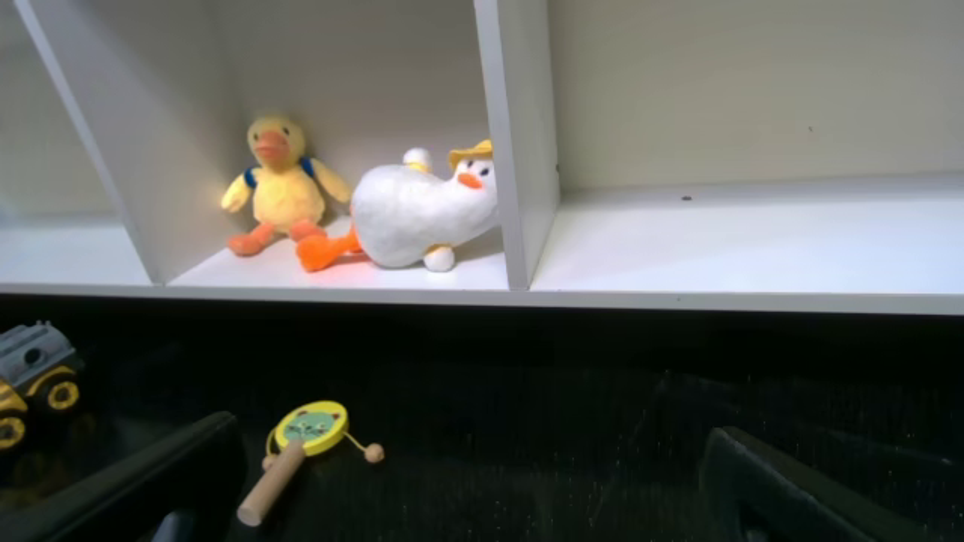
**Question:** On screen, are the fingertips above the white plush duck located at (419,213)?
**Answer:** No.

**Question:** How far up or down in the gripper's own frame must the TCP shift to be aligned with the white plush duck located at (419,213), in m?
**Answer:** You'd move 0.05 meters down.

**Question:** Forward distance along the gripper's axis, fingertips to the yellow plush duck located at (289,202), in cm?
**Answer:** Something like 36 centimeters.

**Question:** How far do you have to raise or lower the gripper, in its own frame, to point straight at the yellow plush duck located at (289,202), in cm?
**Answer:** It's 8 centimeters down in the gripper's frame.

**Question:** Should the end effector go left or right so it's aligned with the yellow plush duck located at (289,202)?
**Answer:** I'd say left.

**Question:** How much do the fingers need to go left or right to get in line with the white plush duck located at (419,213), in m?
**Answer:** That's 0.05 meters left.

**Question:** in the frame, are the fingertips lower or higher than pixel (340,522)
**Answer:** In the frame, the fingertips appear higher than pixel (340,522).

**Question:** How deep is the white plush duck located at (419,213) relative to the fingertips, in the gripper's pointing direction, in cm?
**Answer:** The white plush duck located at (419,213): 25 centimeters.

